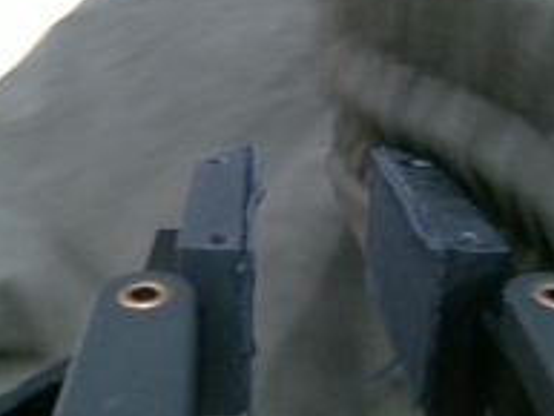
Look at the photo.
please estimate depth for pixel 463,314
(Unit: centimetres) No need to be exact. Format: JSON
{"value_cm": 8}
How far is it from pixel 231,342 over to pixel 520,159, in centimetres? No need to be exact. Format: JSON
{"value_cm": 5}
checking depth order, pixel 231,342 or pixel 156,41 nearer the camera? Format: JSON
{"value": "pixel 231,342"}
farther from camera: pixel 523,159 or pixel 167,308? Format: JSON
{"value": "pixel 523,159"}
Do you think pixel 520,159 or pixel 133,78 is closer to the camera? Format: JSON
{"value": "pixel 520,159"}
